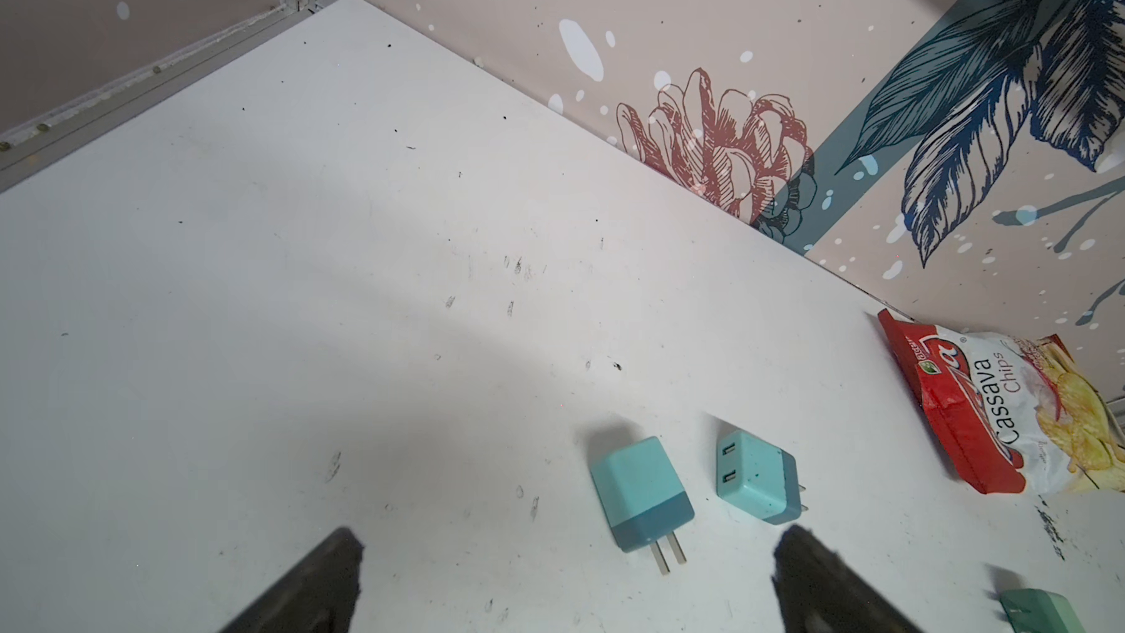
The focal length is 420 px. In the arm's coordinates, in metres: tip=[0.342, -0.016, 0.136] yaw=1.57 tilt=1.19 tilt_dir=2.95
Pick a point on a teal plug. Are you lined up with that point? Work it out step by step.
Teal plug: pixel (645, 501)
Spot straight below the gripper: (438, 611)
Gap right in the picture ≈ 0.093 m
Gap up in the picture ≈ 0.045 m
Picture right, in the arm's axes = (cos(yaw), sin(yaw)) = (cos(1.57), sin(1.57)) = (0.001, 1.000)
Picture up, in the arm's axes = (-sin(yaw), cos(yaw)) = (-1.000, 0.001)
Move = gap right * picture right + gap up * picture up = 0.093 * (0.001, 1.000) + 0.045 * (-1.000, 0.001) = (-0.045, 0.093) m
Target = tip + move = (0.342, -0.016) + (-0.045, 0.093) = (0.297, 0.077) m
Distance to move = sqrt((-0.045)^2 + 0.093^2) = 0.103 m
Lined up (within 0.02 m)? 0.103 >= 0.02, so no
